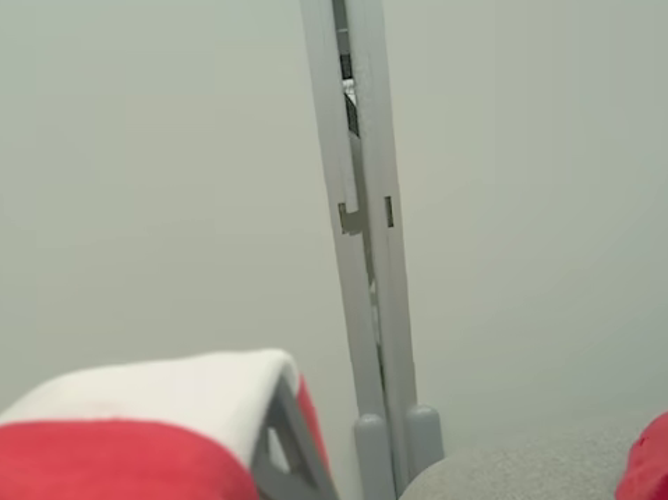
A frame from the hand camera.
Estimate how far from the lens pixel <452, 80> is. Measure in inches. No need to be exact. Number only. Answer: 31
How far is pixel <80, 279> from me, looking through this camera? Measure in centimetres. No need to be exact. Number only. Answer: 76
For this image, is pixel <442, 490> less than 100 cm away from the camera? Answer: Yes
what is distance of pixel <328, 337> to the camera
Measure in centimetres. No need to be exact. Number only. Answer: 83
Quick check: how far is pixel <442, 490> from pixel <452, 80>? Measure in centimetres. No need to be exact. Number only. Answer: 46
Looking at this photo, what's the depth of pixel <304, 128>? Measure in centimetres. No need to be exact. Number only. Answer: 78
